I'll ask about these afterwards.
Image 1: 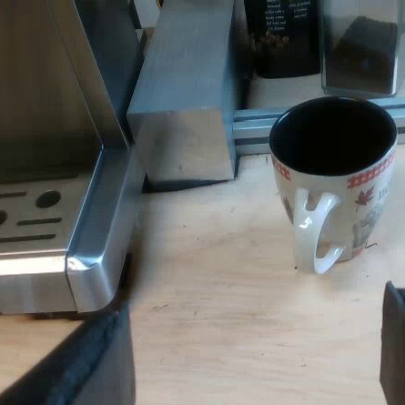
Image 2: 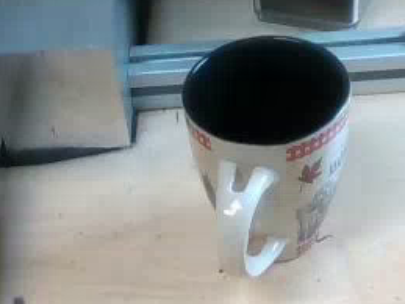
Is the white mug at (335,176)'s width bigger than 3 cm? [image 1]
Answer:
yes
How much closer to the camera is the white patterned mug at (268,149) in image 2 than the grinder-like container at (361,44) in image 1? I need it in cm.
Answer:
7.9 cm
